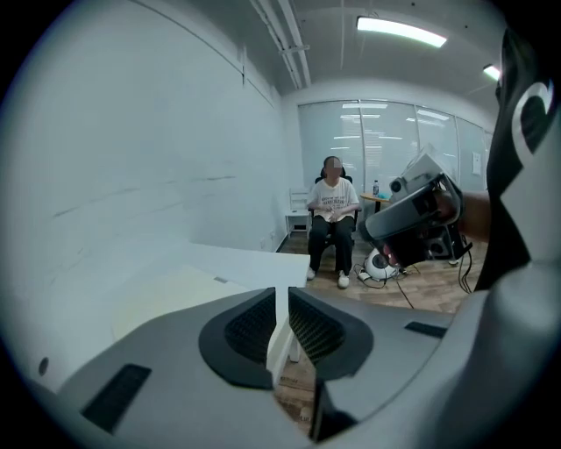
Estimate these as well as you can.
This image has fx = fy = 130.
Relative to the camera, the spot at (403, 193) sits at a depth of 149 millimeters.
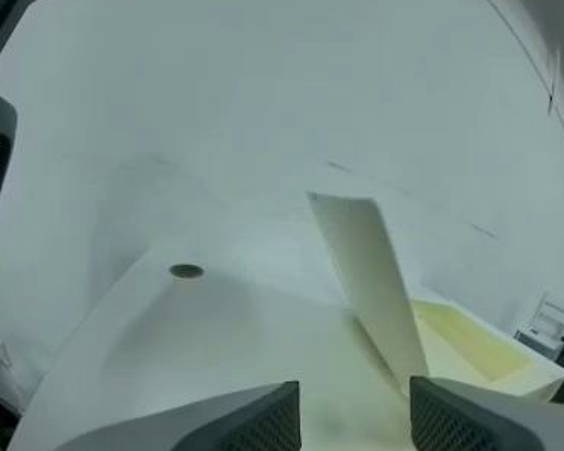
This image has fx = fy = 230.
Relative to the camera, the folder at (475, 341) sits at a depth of 281 millimeters.
